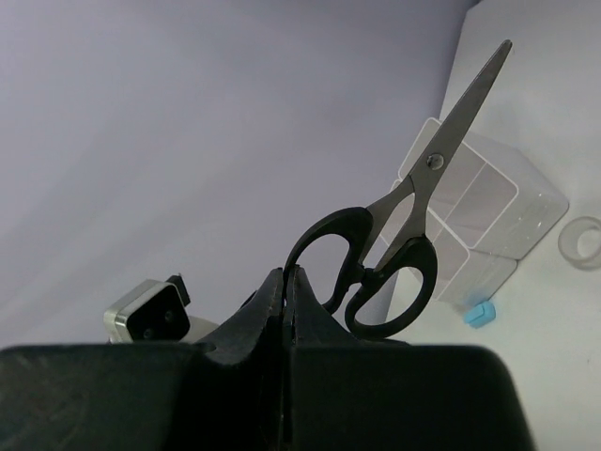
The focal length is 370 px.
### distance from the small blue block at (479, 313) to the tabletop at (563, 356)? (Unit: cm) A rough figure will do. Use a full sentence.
The segment joining the small blue block at (479, 313) and the tabletop at (563, 356) has a length of 12 cm.

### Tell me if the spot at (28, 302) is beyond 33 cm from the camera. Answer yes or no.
Yes.

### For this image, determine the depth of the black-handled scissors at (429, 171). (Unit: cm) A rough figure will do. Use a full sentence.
The black-handled scissors at (429, 171) have a depth from the camera of 13 cm.

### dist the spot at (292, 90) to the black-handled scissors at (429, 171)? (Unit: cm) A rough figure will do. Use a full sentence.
In the real scene, the spot at (292, 90) and the black-handled scissors at (429, 171) are separated by 64 cm, point to point.

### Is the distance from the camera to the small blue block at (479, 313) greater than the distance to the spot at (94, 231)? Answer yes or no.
No.

